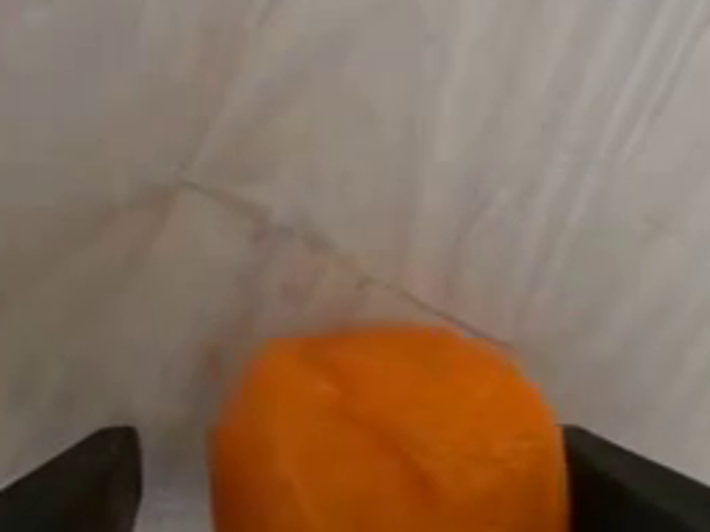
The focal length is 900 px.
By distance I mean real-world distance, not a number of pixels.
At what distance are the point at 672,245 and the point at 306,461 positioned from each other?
5.7 cm

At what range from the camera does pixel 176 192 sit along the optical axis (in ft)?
0.326

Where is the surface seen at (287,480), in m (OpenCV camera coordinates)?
(-0.007, 0.021, 0.086)

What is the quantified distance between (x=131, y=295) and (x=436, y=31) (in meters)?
0.046

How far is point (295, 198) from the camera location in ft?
0.339

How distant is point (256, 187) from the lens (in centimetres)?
10.2

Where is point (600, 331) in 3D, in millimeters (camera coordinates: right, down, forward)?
(30, 8, 117)

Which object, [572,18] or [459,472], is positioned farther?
[572,18]

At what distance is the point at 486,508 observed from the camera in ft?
0.289

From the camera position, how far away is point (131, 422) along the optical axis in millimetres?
103

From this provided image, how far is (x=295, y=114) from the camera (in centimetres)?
10.2

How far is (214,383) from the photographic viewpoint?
0.344ft

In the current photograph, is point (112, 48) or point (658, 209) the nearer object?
point (112, 48)

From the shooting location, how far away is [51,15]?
0.093 m

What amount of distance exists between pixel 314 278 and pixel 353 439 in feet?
0.079

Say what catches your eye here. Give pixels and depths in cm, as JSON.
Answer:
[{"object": "small orange fruit", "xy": [386, 511], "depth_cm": 8.6}]

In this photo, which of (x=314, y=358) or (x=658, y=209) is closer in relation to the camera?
(x=314, y=358)
